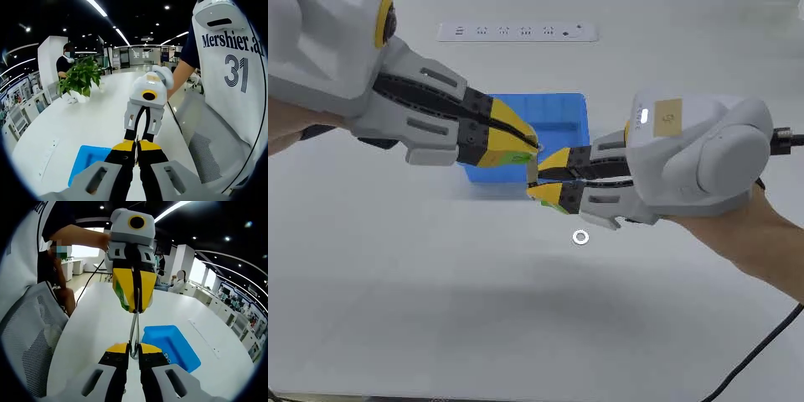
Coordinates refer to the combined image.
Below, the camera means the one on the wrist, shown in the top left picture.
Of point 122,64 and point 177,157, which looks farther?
point 122,64

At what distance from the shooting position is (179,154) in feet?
0.752

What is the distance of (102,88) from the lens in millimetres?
786

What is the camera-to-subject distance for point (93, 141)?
310 millimetres

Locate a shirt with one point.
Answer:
(234, 62)

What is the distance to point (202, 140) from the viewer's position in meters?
0.235

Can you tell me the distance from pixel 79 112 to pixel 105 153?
0.407m

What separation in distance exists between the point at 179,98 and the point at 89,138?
2313 millimetres

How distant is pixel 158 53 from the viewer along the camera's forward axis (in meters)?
5.249

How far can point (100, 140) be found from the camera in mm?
317

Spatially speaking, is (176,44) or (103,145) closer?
(103,145)

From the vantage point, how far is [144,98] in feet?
0.541

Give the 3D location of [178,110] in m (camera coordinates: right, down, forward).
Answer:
(0.217, 0.050, 0.406)

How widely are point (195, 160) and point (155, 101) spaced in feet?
0.929

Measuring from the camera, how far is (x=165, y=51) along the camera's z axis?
513.2 cm

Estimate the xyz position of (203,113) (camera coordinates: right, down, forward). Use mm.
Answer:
(269, 49, 267)

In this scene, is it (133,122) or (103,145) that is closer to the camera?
(133,122)

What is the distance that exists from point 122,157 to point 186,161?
10.42 inches
